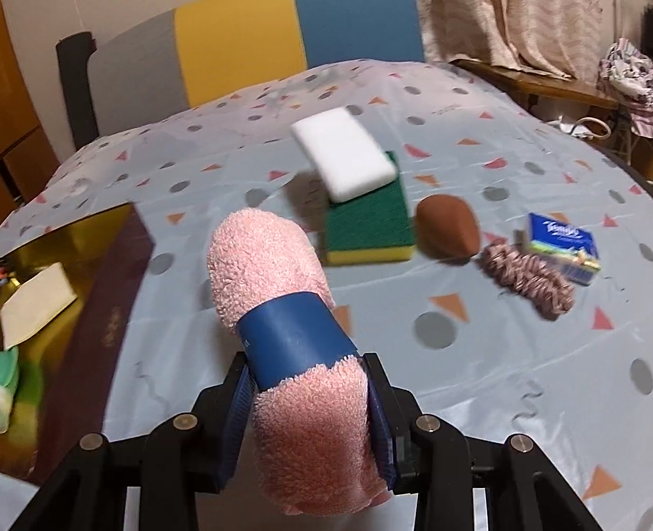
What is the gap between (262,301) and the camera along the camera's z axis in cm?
11.6

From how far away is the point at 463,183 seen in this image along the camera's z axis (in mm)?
341

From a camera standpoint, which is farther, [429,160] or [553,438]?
[429,160]

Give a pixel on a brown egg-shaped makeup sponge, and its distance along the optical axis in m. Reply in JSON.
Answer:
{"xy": [447, 225], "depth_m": 0.242}

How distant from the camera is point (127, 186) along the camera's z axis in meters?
0.454

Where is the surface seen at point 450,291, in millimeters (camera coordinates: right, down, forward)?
(96, 20, 236)

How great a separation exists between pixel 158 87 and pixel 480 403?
3.664ft

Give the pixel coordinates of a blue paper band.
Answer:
(287,330)

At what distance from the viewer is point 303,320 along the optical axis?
0.365 feet

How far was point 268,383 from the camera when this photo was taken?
0.099 meters

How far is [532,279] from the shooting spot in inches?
8.44

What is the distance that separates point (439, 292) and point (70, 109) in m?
1.397

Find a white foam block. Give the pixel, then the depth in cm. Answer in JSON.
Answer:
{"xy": [347, 159], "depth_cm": 25.9}

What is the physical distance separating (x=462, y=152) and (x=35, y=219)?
751 millimetres

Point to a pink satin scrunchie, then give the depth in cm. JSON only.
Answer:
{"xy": [528, 280], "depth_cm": 21.6}

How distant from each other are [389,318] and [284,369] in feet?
0.449

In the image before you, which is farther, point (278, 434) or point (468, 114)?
point (468, 114)

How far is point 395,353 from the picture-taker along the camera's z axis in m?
0.202

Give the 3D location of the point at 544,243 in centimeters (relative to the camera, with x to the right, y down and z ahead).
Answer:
(18.5, -2.0, 22.8)

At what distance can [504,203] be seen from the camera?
0.307 metres

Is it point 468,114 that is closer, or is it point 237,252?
point 237,252

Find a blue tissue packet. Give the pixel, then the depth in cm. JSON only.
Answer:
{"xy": [562, 246], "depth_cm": 22.2}
